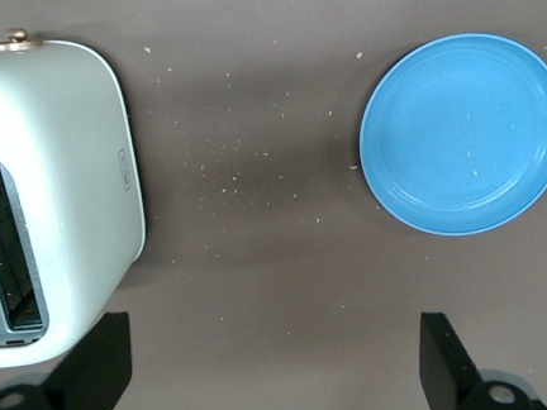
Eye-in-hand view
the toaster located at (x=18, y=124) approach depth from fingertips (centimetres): 15.4
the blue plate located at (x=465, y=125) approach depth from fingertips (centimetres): 31.8
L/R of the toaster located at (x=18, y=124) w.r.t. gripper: left
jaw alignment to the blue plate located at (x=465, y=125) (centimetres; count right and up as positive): [16.3, 4.5]
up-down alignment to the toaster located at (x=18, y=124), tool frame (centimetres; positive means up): 5.7
